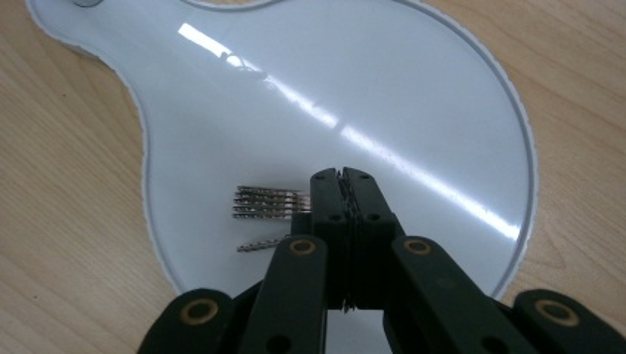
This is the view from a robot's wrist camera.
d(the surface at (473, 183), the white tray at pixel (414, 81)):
5.1 centimetres
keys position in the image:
not in this picture
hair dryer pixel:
can't see any hair dryer
